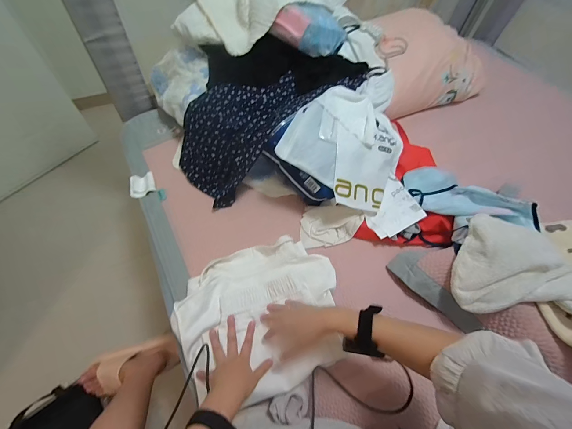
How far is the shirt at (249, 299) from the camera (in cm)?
55.9
